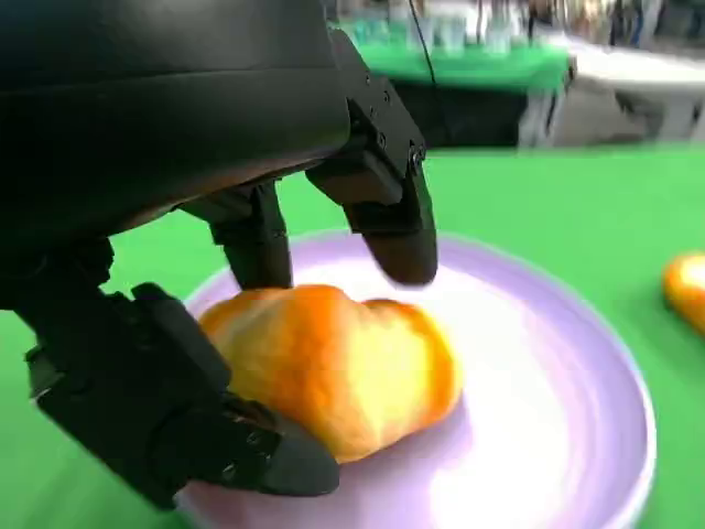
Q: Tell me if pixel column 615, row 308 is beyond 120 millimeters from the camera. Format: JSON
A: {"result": true}
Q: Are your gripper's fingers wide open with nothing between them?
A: No, there is a piece of bread between the fingers.
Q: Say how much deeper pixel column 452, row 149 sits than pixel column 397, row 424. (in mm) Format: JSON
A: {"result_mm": 673}
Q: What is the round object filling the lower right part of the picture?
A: A light purple plate
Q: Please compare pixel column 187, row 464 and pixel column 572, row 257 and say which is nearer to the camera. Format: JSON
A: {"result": "pixel column 187, row 464"}
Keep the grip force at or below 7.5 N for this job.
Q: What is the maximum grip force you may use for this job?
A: 7.5 N
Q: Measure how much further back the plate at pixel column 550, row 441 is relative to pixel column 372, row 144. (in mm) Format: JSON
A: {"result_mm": 43}
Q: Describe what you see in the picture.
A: A black robotic gripper is around a golden-brown piece of bread over a light purple plate on a green table, with another similar item at the right edge and a blurry background.
